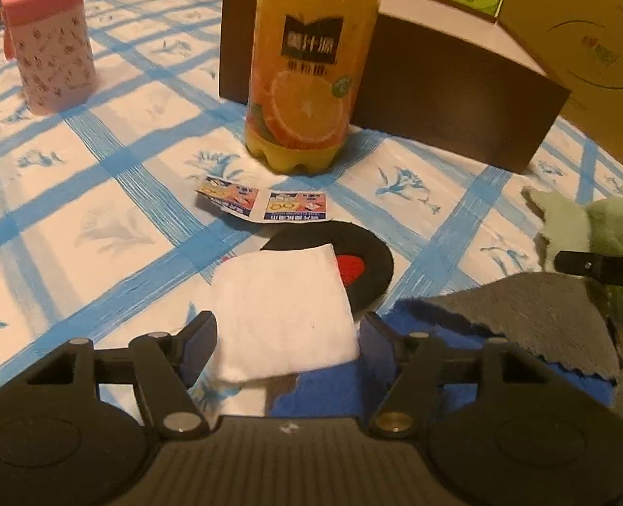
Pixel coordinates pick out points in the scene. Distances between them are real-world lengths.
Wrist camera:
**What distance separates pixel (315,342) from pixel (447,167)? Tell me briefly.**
Roughly 0.235 m.

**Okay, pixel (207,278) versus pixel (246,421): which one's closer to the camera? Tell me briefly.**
It's pixel (246,421).

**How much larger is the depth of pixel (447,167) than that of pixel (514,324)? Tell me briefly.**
Looks like 0.134 m.

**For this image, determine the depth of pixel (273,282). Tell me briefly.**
Close to 0.191 m.

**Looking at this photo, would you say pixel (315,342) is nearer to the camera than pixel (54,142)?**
Yep

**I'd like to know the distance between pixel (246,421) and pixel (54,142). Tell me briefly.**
Around 0.323 m, point to point.

